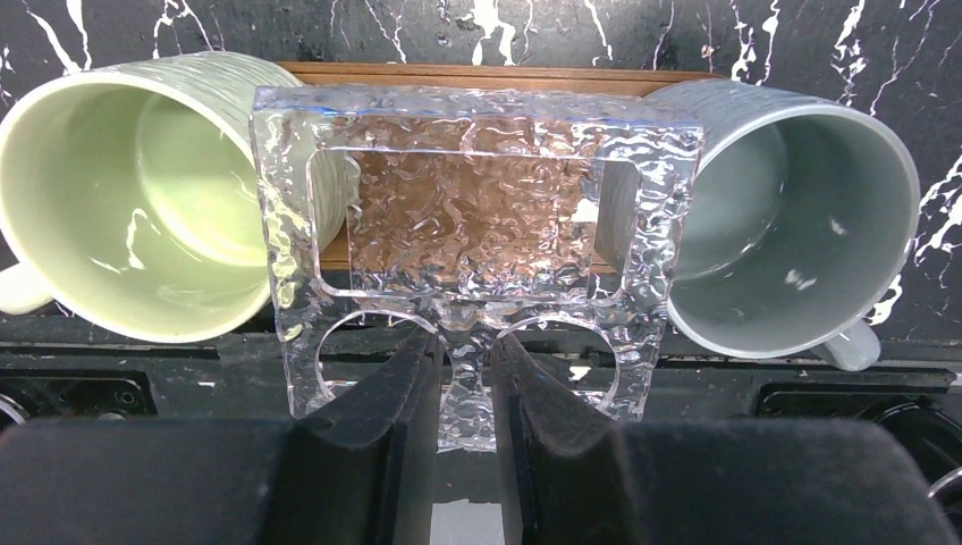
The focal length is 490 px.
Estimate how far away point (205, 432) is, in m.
0.033
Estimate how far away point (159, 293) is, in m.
0.191
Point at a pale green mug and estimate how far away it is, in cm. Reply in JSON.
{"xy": [132, 210], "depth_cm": 21.1}
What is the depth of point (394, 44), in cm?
24.1
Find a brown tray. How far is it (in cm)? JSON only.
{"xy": [582, 80], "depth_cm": 22.4}
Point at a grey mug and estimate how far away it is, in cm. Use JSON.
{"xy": [803, 218], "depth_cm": 21.5}
